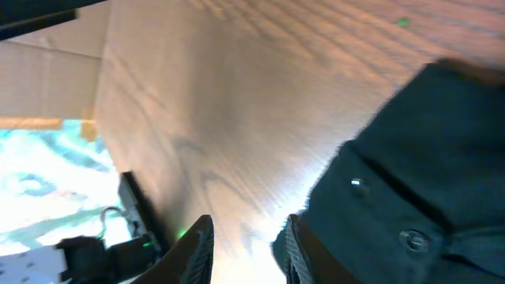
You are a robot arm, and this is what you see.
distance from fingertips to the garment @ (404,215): 11.7 centimeters
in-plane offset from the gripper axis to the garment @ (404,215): 9.7 centimeters to the right, 3.8 centimeters down
